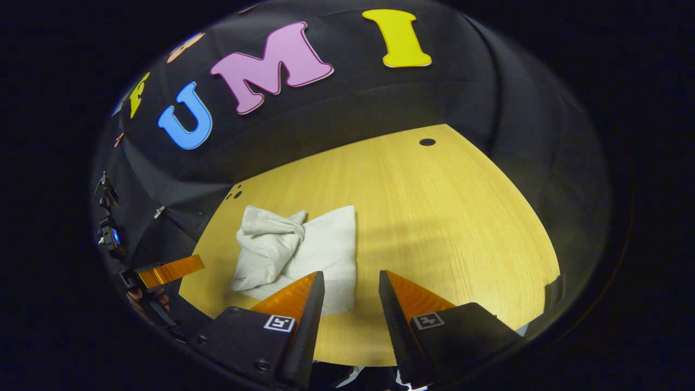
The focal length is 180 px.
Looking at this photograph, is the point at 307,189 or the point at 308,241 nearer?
the point at 308,241

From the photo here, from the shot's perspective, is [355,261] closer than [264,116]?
Yes

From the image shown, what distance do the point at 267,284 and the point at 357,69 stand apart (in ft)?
2.201

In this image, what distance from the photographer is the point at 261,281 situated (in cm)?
27.3

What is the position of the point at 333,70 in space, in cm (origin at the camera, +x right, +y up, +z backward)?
(-4.4, 43.7, -38.2)

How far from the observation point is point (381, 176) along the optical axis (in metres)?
0.462

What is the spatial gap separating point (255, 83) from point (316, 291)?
609 mm

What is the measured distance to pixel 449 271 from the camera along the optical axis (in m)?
0.220

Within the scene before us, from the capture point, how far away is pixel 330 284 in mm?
252

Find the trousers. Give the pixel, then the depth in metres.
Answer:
(304,252), 0.323 metres

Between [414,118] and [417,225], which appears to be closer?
[417,225]

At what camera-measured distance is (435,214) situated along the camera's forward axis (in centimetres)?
31.4

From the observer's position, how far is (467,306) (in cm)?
6.4

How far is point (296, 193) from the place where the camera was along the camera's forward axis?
53.8 centimetres

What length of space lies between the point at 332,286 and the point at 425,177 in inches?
13.72

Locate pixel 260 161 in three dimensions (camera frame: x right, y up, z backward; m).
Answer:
(-0.390, 0.193, -0.685)

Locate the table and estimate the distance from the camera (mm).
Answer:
(445, 217), 299 mm

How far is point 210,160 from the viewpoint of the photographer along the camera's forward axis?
60.9cm

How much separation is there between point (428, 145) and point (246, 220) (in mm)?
566
